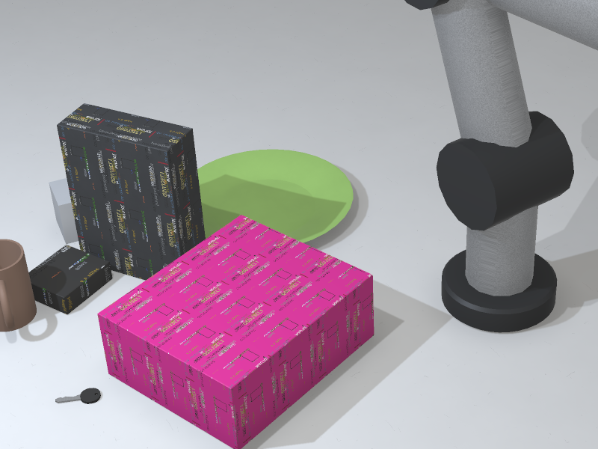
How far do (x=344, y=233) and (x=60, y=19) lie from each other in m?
0.847

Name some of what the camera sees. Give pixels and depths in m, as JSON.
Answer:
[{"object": "plate", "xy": [275, 192], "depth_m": 1.747}]

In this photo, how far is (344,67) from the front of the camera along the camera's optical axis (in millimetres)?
2044

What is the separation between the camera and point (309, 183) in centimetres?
175.5

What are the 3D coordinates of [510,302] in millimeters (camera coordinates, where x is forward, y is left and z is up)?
(1475, -250, -92)

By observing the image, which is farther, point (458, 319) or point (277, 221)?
point (277, 221)

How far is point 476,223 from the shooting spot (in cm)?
141.4

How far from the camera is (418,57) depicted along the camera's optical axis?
2058 millimetres

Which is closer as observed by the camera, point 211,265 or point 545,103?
point 211,265

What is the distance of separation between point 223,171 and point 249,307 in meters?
0.418

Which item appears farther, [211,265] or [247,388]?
[211,265]

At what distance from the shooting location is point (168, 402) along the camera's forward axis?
1.398 m

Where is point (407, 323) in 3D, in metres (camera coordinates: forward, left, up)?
(1.508, -0.131, -0.119)

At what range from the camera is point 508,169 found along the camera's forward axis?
137.1 centimetres

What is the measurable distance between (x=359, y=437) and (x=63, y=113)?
85.5cm

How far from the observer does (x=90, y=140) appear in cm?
150.9

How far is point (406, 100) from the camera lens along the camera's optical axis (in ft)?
6.383

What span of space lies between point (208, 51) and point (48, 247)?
0.577 metres
